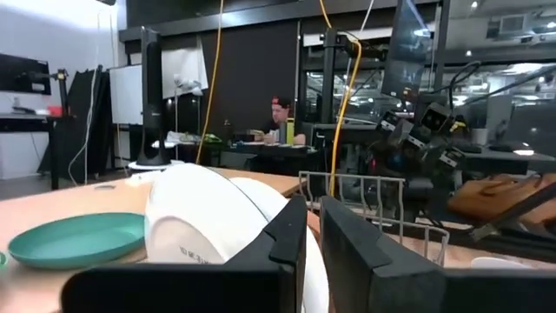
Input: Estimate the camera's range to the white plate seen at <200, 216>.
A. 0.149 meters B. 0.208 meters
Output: B.
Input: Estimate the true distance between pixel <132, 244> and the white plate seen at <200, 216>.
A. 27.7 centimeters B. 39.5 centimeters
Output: B.
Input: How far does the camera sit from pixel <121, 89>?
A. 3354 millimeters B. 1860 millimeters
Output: A.
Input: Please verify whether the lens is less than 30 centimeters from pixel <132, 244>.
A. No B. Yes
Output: A.
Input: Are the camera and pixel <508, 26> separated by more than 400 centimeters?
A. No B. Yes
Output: A.
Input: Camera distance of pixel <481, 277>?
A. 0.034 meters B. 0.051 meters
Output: A.
